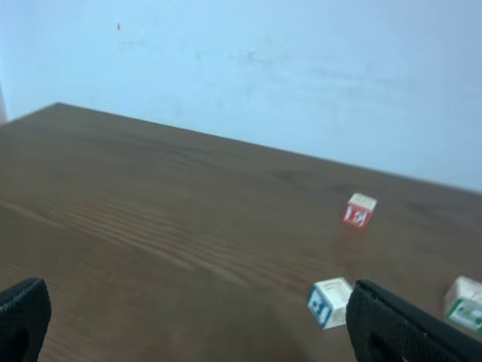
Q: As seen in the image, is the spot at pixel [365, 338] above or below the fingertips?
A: below
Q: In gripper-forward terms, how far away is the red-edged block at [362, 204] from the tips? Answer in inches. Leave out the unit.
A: 11.5
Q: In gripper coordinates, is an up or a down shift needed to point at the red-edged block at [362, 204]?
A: down
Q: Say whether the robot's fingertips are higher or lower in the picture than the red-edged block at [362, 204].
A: lower
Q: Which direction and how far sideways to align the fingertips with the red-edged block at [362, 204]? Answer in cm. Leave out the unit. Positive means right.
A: 21.3
